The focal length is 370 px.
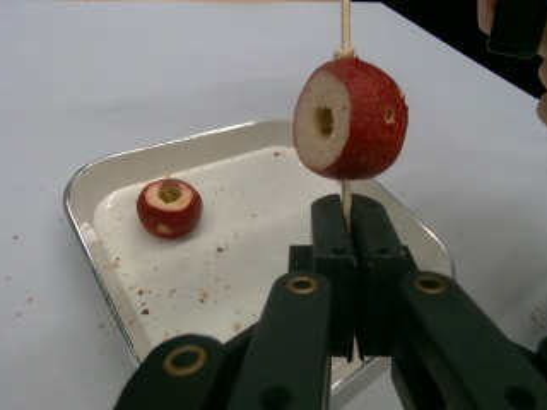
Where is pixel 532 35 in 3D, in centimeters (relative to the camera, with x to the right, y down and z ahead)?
(9.4, -6.2, 12.6)

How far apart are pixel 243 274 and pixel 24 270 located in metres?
0.091

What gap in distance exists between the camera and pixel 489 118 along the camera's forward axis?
345mm

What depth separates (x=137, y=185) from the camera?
0.668 feet

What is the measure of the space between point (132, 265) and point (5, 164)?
0.314 feet

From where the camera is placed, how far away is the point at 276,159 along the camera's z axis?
0.239 meters

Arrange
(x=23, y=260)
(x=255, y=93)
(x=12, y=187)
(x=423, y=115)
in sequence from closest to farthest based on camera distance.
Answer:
(x=23, y=260)
(x=12, y=187)
(x=255, y=93)
(x=423, y=115)

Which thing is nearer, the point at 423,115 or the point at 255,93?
the point at 255,93

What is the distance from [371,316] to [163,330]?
105 millimetres

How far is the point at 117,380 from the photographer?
13.9 centimetres

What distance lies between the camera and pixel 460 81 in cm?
39.9

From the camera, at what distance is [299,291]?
0.223 ft

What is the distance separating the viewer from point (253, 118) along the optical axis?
0.272 metres

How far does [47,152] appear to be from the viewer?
0.213 metres

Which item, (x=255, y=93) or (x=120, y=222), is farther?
(x=255, y=93)

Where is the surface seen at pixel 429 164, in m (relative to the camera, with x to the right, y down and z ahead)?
(0.119, -0.031, 0.272)

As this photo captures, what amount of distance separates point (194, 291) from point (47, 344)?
0.182 feet

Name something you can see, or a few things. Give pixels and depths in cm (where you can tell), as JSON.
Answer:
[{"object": "metal tray", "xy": [79, 183], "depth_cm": 17.9}, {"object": "cored red fruit", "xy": [351, 118], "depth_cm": 7.2}, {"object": "thin wooden skewer", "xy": [346, 28]}]
